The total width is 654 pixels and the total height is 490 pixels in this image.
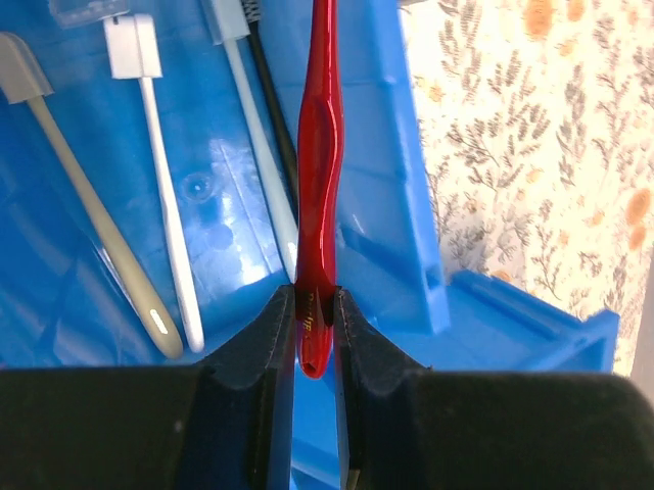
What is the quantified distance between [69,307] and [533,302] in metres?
0.289

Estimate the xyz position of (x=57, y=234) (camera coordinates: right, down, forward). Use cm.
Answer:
(-13.3, -0.7, 20.1)

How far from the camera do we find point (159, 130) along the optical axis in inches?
8.00

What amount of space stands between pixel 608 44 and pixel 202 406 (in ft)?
1.379

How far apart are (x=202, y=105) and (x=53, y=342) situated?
0.151m

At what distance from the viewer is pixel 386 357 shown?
0.269ft

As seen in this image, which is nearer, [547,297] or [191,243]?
[191,243]

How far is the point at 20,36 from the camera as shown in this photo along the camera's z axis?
17.1cm

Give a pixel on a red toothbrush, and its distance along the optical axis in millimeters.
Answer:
(319, 153), 112 millimeters

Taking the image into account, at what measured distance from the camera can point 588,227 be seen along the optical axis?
0.395 m

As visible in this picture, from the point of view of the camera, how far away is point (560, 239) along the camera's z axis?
0.384 m

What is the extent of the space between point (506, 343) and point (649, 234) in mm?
325

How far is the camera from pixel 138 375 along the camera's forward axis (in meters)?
0.034

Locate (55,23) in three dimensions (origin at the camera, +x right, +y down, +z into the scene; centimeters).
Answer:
(-11.6, -9.9, 17.4)

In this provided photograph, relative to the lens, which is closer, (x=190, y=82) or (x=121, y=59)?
(x=121, y=59)

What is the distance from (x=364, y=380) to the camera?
0.218 feet

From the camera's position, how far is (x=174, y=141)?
0.213 m

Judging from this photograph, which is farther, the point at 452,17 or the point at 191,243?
the point at 452,17

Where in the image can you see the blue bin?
(398, 234)
